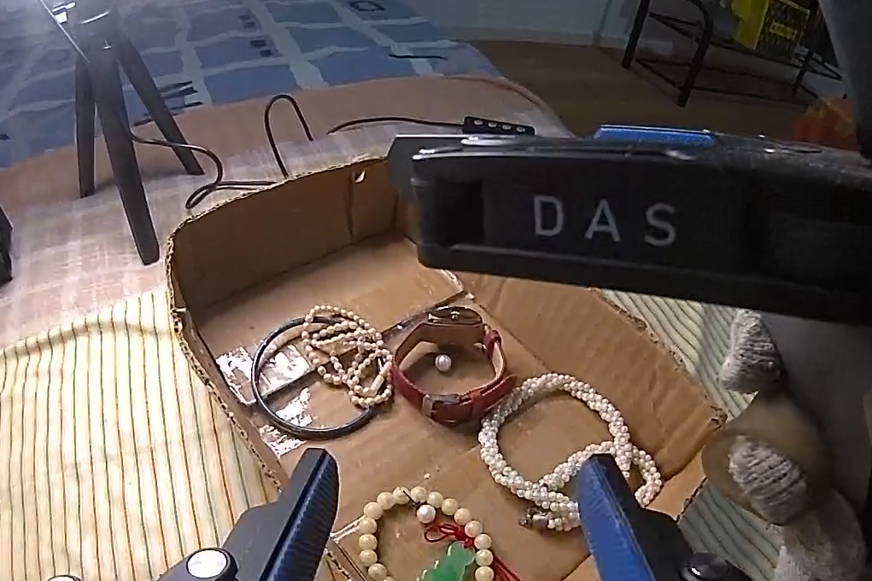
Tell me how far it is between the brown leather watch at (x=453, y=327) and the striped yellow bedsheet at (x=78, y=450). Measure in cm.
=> 21.9 centimetres.
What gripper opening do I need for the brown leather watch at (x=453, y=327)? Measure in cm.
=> 6.1 centimetres.
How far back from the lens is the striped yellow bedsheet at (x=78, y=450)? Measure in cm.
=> 22.4 centimetres.
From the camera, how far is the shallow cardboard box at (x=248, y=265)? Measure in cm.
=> 29.8 centimetres.
